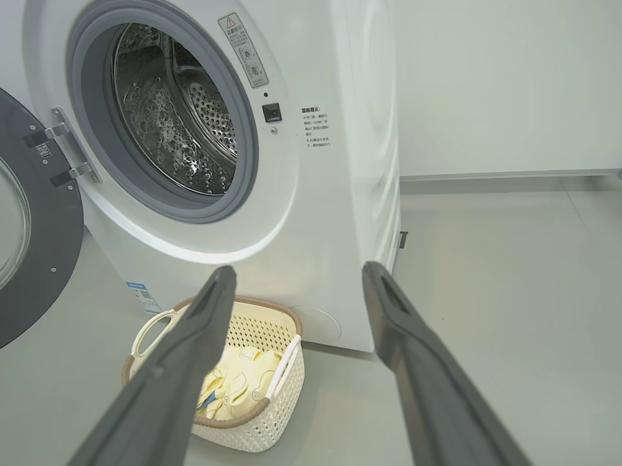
the small sticker at (43, 150) → the door at (61, 258) length:
18.3 centimetres
the door at (61, 258) z distance from camera:
54.0 centimetres
farther object (the small sticker at (43, 150) | the point at (556, 33)):
The point at (556, 33)
the point at (536, 362) range from camera:
55.6 centimetres
